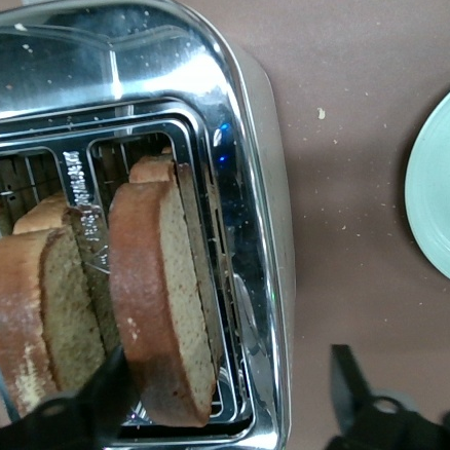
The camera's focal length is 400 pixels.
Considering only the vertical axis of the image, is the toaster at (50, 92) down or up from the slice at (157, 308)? up
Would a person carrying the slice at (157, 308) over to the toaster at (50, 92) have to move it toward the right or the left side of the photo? left
